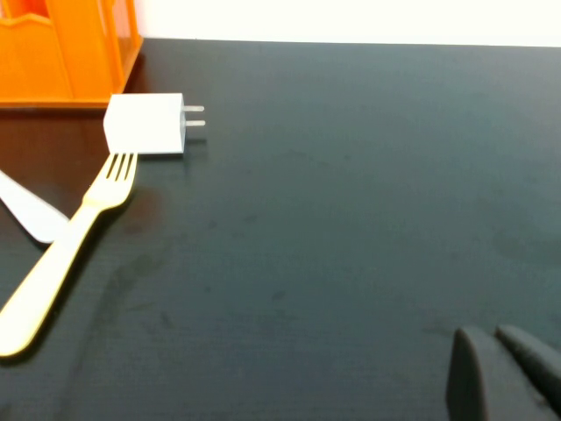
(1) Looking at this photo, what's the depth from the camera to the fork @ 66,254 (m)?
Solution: 0.312 m
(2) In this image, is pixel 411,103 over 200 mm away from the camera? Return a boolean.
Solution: true
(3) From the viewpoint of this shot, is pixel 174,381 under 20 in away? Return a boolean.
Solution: true
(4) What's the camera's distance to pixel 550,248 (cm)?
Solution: 33.6 cm
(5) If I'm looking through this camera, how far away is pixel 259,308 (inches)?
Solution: 11.5 in
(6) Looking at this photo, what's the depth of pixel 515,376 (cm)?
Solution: 9.2 cm
